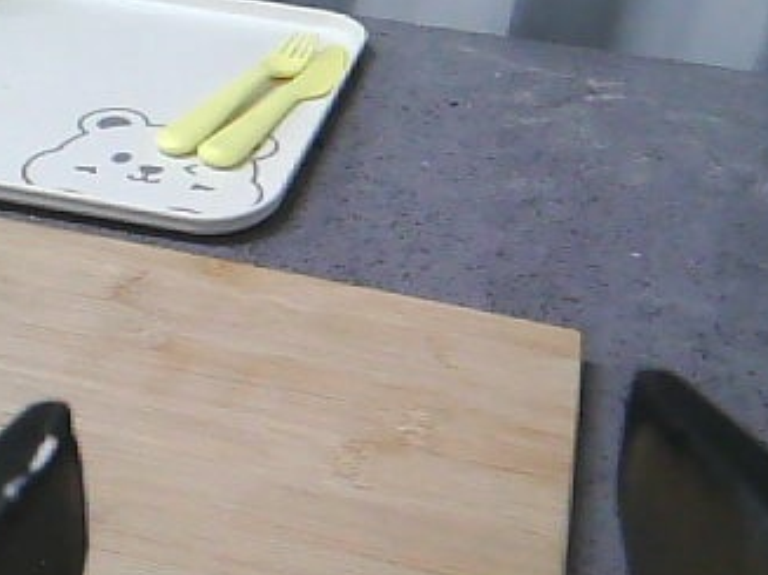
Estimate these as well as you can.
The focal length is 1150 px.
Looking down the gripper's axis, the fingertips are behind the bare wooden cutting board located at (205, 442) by 21.7cm.
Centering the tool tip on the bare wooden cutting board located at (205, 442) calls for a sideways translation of 4.7cm to the left.
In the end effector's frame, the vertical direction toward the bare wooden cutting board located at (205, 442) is down.
